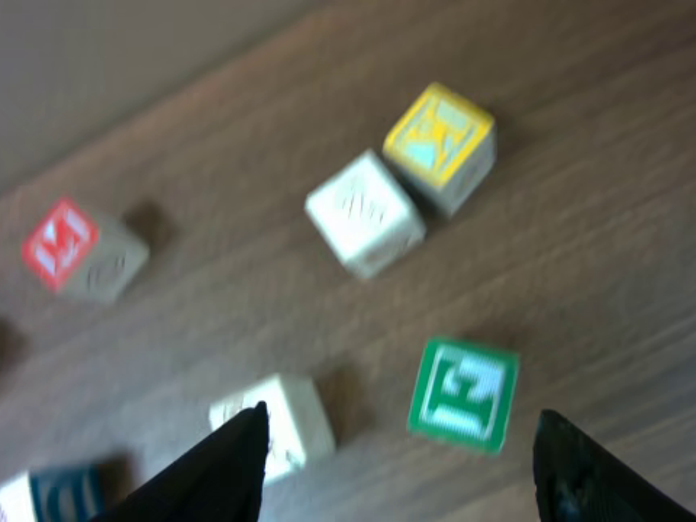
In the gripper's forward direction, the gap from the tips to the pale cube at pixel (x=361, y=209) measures 9 cm.
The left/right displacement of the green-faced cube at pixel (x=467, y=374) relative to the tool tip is 2 cm to the right.
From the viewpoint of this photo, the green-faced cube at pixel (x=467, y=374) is 15 cm away.
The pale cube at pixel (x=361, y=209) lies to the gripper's left.
